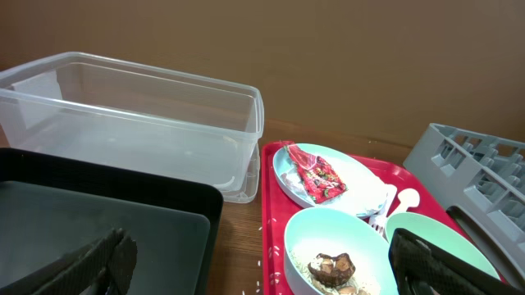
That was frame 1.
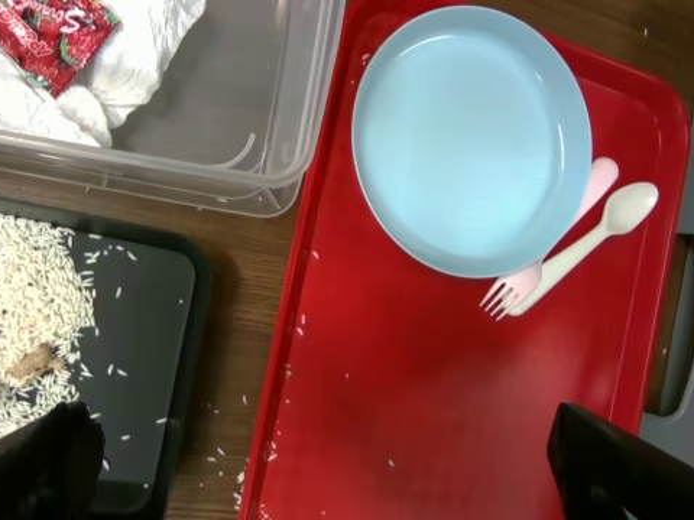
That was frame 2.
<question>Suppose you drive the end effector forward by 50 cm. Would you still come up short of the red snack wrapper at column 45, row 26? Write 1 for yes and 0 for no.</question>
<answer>0</answer>
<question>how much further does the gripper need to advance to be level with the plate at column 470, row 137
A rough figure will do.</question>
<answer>27 cm</answer>
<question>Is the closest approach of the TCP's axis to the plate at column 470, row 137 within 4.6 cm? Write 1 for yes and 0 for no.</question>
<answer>0</answer>
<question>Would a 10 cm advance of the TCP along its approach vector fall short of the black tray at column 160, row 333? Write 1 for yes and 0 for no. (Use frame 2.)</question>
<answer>1</answer>
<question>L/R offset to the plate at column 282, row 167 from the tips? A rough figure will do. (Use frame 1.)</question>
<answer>right 3 cm</answer>
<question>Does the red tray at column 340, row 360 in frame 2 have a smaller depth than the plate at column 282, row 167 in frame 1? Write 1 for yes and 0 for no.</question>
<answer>1</answer>
